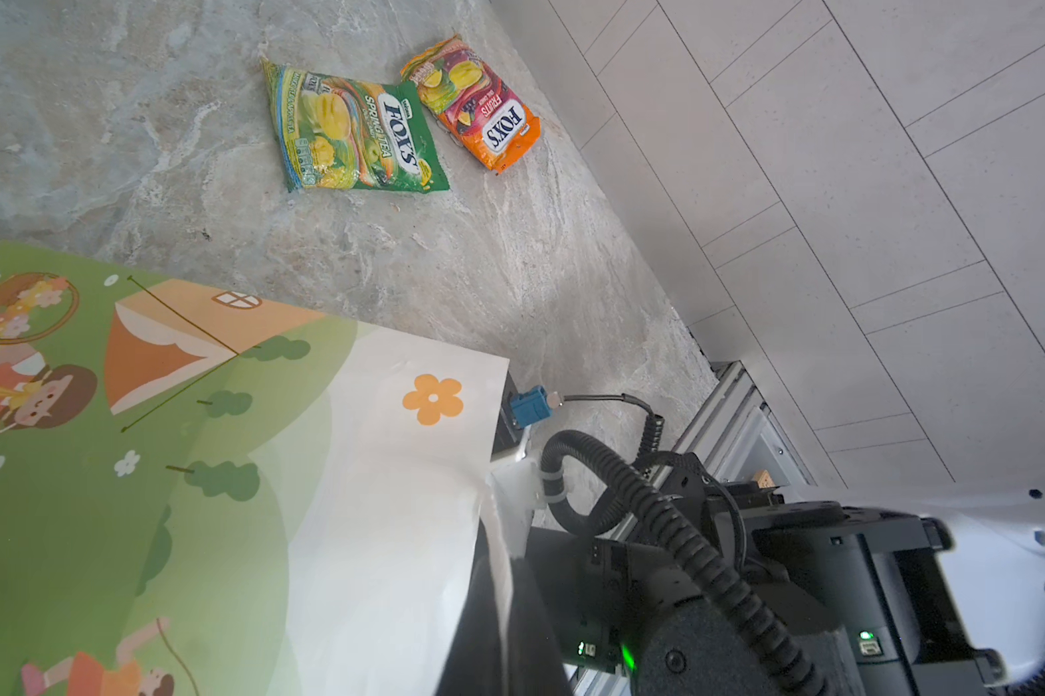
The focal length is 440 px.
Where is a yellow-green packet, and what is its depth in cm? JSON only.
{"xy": [356, 131], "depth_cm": 43.6}
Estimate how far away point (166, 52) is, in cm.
39.1
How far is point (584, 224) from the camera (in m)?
0.619
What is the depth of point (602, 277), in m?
0.601
